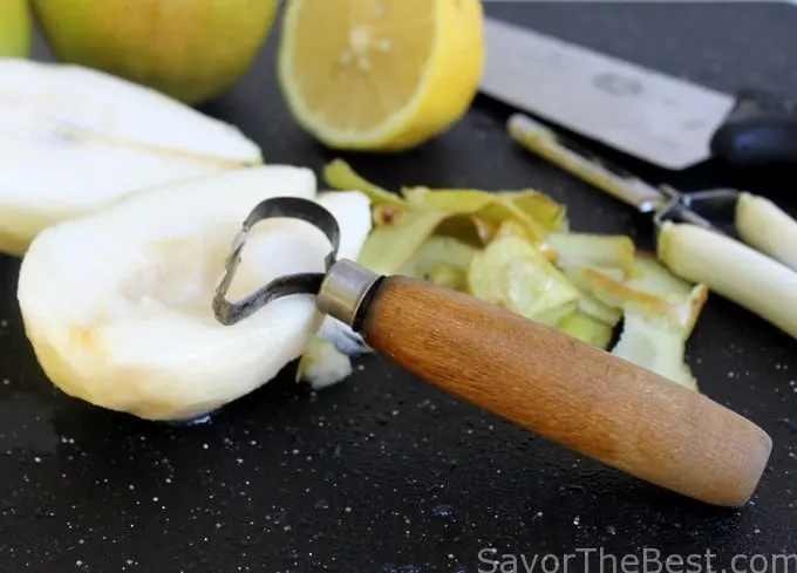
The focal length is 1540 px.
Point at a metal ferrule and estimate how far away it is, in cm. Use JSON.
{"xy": [345, 291], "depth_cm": 36.3}
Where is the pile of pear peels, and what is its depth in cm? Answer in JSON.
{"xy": [524, 272], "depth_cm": 42.6}
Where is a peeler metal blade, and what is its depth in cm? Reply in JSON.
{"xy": [613, 177], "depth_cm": 48.9}
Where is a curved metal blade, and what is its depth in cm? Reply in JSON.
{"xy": [280, 282], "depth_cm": 36.9}
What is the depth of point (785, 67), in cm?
61.0
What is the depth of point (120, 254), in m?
0.381
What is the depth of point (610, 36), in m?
0.640
